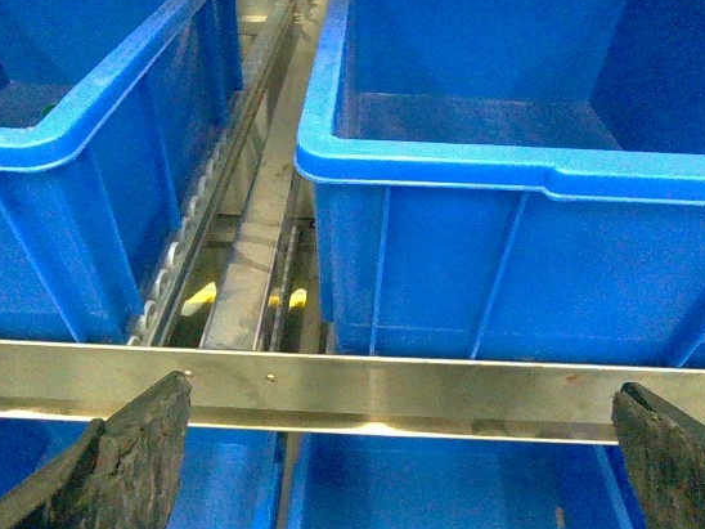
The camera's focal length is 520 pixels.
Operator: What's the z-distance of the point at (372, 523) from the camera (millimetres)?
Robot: 766 mm, roughly.
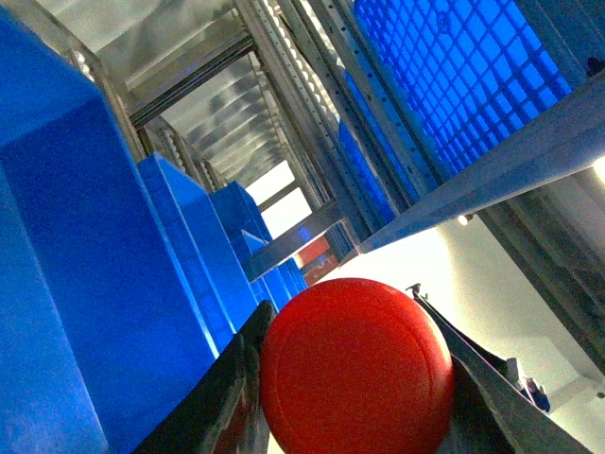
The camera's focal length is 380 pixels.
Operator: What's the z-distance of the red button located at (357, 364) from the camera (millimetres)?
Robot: 70 mm, roughly.
